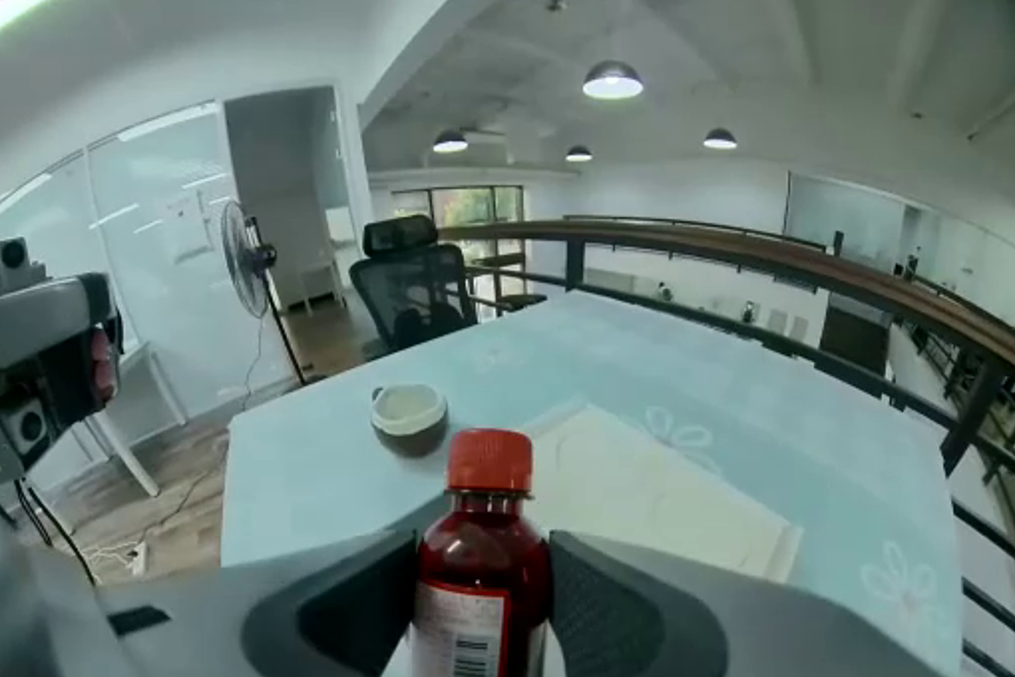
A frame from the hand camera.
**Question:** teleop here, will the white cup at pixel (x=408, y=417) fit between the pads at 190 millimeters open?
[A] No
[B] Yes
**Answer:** B

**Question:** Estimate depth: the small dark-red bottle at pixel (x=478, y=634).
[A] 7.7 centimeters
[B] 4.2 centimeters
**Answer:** A

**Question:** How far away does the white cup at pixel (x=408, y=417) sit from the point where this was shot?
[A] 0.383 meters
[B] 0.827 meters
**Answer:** A

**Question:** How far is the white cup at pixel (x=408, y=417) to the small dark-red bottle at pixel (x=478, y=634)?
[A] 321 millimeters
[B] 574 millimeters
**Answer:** A

